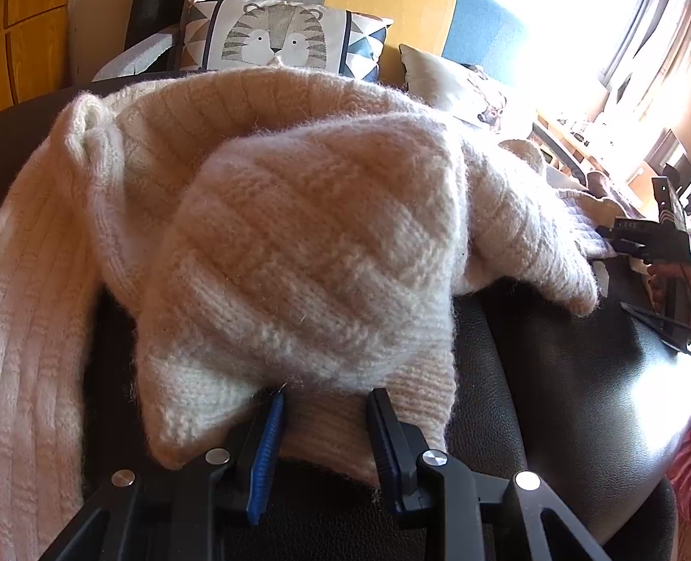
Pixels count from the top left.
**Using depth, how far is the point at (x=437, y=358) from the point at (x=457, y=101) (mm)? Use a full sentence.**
The distance of the point at (x=437, y=358) from the point at (x=457, y=101) is about 870 mm.

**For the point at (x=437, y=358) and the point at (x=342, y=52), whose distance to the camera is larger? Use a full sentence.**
Measured from the camera, the farther of the point at (x=437, y=358) and the point at (x=342, y=52) is the point at (x=342, y=52).

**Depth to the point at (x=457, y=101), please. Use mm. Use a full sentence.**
The point at (x=457, y=101) is at a depth of 744 mm.

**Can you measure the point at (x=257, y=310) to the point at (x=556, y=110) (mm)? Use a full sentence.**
The 3D distance between the point at (x=257, y=310) and the point at (x=556, y=110) comes to 1715 mm.

